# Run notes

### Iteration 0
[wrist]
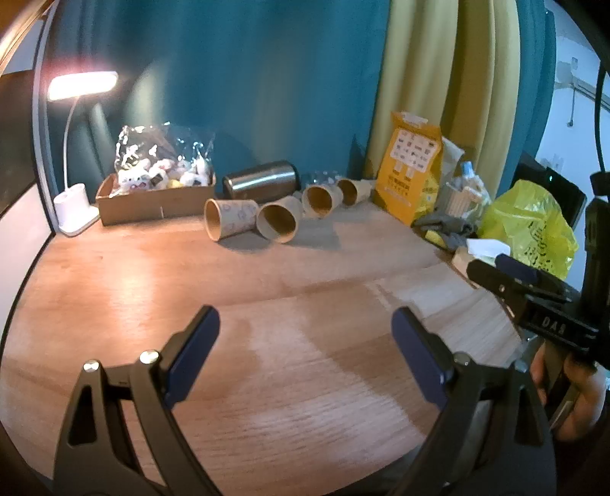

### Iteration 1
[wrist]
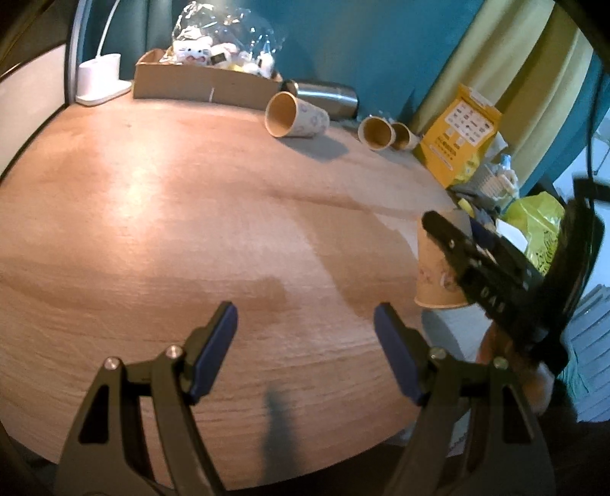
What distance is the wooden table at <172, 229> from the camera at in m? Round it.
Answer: That's 0.17 metres.
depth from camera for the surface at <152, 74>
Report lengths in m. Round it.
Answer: Its depth is about 0.23 metres.
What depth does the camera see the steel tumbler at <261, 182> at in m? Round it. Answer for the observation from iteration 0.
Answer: It's roughly 0.47 metres from the lens.
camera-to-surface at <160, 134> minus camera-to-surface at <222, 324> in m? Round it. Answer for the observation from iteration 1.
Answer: Around 0.13 metres deeper.
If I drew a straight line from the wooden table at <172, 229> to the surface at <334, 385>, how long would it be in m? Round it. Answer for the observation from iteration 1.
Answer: It comes to 0.17 metres.
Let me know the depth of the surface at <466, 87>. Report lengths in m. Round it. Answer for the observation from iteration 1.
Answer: The depth is 0.36 metres.
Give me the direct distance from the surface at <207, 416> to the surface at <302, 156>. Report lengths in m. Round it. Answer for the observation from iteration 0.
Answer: They're about 0.57 metres apart.
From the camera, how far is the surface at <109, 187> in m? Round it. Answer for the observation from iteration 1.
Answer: Its depth is about 0.16 metres.
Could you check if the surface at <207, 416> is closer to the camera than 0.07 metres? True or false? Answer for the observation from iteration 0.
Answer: False
